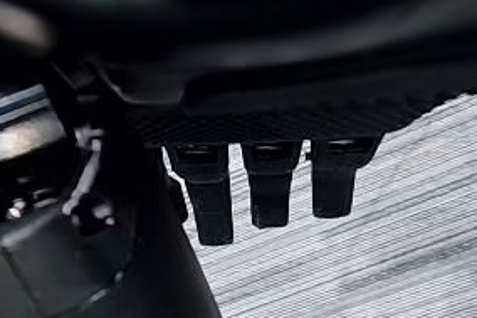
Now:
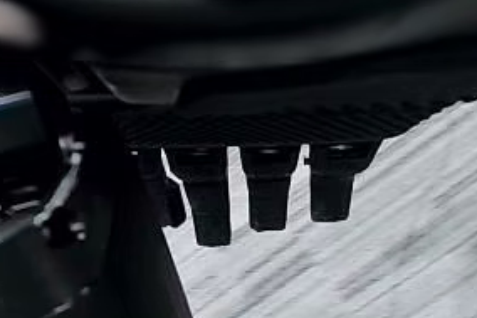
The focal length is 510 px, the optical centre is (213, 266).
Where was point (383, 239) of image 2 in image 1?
[260, 252]
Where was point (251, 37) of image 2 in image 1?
on the gripper
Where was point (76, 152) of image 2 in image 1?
on the gripper
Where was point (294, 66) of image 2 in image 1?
on the gripper
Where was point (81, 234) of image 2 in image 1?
on the gripper
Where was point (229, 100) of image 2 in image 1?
on the gripper
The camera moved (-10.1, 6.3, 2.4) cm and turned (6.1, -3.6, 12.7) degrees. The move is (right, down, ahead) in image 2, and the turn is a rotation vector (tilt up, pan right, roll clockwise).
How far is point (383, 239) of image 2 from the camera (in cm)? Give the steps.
In image 1: (260, 252)
Lens distortion: small
Corrected for the turn = (260, 252) rotated by (-6.1, 3.6, -12.7) degrees = (294, 292)
Parallax in x = 294 − 383 = -89 px
Pixels from centre = 294 − 213 = 81 px
Depth = (focal length × move right − pixels from centre × move ahead) ÷ parallax = (510 × (-10.1) − 81 × 2.4) ÷ (-89) = (-5151 − 194.4) ÷ (-89) = -5345.4 ÷ (-89) = 60.1 cm
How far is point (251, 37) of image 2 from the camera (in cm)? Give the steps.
In image 1: it moves with the camera, so can't triangulate
Depth ≈ 5.1 cm
